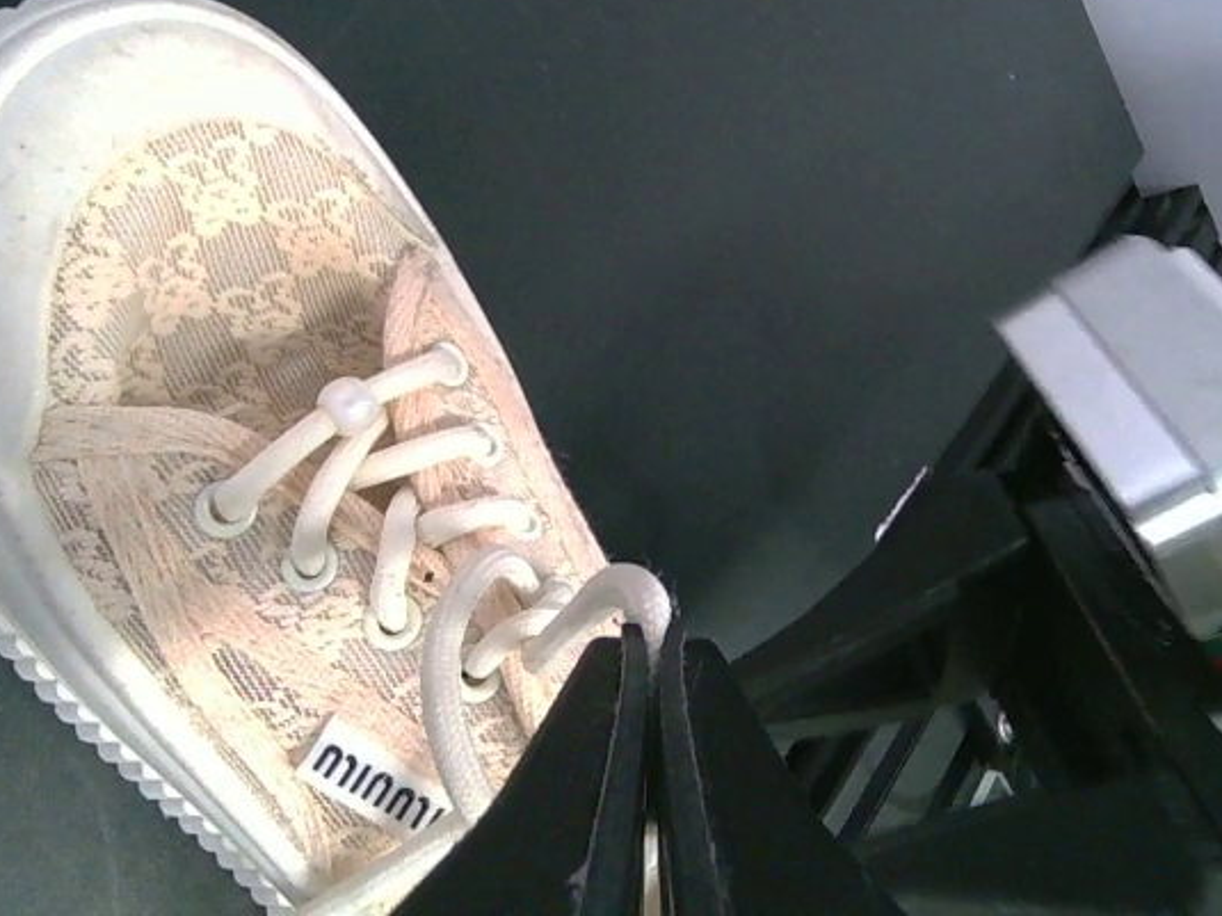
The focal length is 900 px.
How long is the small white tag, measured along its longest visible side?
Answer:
Approximately 0.021 metres
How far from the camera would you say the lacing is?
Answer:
Approximately 0.138 metres
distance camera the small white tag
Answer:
Approximately 0.137 metres
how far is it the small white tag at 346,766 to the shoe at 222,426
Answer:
Approximately 0.056 metres
